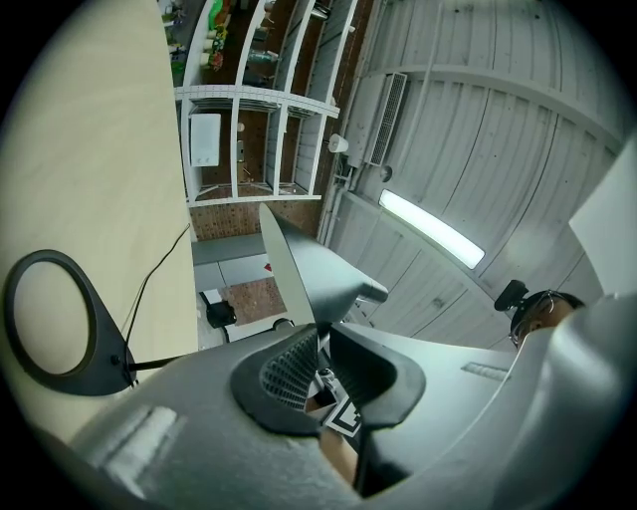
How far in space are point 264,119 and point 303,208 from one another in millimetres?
1477

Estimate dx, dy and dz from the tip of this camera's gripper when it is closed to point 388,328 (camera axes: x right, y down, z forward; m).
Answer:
(1.153, 1.230, 2.134)

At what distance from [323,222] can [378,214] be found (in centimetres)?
107.9

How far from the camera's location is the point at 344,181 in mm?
2247

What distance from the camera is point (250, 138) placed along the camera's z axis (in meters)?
1.504

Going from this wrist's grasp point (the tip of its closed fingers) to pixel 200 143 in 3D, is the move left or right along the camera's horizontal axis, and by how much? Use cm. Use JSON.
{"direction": "left", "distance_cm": 98.7}

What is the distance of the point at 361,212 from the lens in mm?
2425

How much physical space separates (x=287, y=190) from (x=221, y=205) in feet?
3.336

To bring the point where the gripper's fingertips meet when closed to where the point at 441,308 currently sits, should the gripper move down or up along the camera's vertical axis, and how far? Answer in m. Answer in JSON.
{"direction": "down", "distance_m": 0.631}

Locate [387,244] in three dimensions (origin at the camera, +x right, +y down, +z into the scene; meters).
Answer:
(0.997, -0.111, 2.092)

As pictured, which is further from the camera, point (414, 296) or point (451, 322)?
point (414, 296)

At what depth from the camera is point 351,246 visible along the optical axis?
2.784m

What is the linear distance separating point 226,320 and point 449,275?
12.698 feet

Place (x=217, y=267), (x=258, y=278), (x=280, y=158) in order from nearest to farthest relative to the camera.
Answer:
(x=280, y=158)
(x=217, y=267)
(x=258, y=278)

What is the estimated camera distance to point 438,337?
1.500m

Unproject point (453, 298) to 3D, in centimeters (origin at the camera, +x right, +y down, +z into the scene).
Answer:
(152.7, 53.0, 134.4)

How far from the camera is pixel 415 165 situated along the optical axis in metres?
1.495

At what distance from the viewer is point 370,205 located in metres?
1.979

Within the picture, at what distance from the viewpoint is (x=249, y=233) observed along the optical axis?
2.305 meters

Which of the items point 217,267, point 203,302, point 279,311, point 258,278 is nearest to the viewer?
point 217,267

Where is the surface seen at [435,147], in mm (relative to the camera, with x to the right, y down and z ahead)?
(1292, -1165, 1228)

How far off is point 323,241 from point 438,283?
1973mm

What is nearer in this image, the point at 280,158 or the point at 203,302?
the point at 280,158

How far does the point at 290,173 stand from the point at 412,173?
165.8 centimetres

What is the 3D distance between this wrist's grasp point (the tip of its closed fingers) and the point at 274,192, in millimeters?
1576

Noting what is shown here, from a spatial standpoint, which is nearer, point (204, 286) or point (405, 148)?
point (405, 148)

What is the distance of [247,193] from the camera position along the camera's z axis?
1.914 m
